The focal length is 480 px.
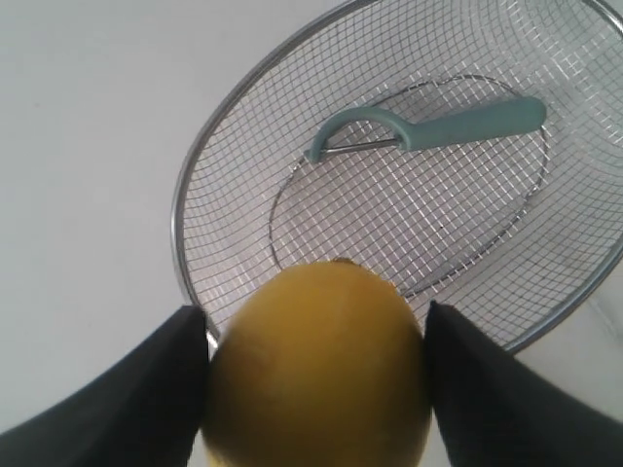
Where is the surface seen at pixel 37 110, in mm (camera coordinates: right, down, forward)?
(-184, -68, 326)

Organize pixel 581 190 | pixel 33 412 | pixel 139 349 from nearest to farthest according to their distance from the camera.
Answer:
1. pixel 139 349
2. pixel 33 412
3. pixel 581 190

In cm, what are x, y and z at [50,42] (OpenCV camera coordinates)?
(-18.1, -11.8, 33.8)

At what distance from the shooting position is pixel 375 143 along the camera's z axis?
32.4 cm

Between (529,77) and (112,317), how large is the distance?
324mm

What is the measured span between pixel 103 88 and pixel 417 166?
0.728 ft

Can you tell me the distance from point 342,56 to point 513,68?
12.3 cm

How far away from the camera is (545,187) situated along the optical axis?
0.329m

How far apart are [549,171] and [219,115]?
0.225 m

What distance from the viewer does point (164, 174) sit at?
1.068ft

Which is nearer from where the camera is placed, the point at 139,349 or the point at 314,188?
the point at 139,349

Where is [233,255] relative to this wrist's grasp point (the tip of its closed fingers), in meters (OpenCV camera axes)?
(-0.052, -0.003, 0.194)

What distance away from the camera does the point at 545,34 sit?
331 mm

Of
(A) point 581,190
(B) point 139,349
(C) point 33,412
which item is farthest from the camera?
(A) point 581,190

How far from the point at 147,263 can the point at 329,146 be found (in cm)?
14.3

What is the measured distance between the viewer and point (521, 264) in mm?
320

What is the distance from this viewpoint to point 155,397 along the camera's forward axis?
0.084 m

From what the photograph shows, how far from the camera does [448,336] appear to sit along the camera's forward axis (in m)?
0.101

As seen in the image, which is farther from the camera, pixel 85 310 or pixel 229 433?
pixel 85 310

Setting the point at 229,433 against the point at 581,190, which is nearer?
the point at 229,433

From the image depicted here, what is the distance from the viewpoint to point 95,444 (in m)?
0.063

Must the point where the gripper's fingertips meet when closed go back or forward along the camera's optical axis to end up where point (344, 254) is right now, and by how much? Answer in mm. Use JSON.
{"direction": "forward", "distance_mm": 195}

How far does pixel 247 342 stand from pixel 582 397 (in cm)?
28.8

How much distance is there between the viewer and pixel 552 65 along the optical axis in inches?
13.19

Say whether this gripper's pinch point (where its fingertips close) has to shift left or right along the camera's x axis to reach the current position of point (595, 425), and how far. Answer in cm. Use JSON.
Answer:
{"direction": "right", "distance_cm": 3.9}

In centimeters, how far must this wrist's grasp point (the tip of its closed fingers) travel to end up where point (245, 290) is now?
20.0

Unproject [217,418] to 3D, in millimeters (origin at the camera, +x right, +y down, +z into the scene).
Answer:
(-19, 43, 101)
